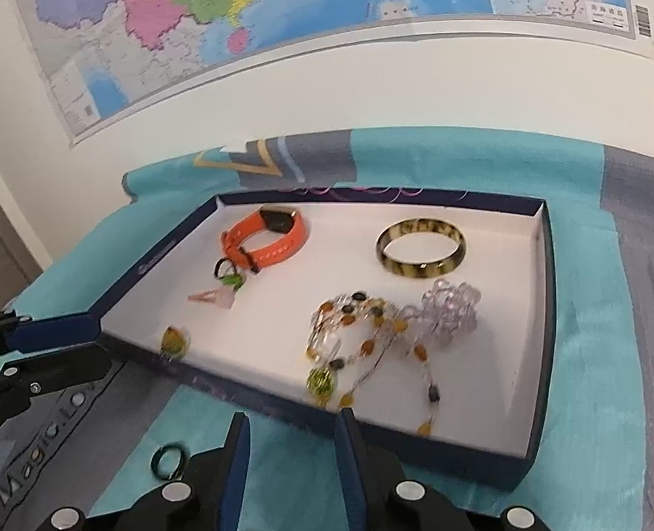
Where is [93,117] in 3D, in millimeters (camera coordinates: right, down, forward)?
(-425, -305, 565)

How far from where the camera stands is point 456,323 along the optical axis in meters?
0.178

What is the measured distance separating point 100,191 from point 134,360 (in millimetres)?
656

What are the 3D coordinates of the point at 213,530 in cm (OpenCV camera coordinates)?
(-2.2, 5.3, 5.8)

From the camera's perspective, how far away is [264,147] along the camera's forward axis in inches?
17.06

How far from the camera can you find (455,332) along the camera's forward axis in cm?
18.7

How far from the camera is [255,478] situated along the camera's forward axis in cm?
14.6

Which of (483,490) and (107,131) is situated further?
(107,131)

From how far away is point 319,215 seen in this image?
313mm

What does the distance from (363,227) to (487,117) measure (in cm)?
17.4

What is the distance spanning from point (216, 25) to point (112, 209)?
0.531m

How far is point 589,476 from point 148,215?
21.36 inches

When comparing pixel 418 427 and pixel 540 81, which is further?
pixel 540 81

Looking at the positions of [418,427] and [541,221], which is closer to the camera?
[418,427]

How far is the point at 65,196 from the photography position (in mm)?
805

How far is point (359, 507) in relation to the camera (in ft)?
0.230

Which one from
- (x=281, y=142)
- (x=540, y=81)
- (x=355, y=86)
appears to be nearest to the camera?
(x=540, y=81)

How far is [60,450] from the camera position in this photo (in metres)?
0.175

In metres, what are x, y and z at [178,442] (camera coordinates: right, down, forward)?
(-0.079, 0.093, 0.169)

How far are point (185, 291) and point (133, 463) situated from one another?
0.491 ft

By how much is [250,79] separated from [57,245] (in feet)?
3.573

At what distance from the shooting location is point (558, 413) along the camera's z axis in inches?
5.36

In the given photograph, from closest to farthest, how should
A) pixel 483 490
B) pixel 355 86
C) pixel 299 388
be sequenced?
pixel 483 490, pixel 299 388, pixel 355 86
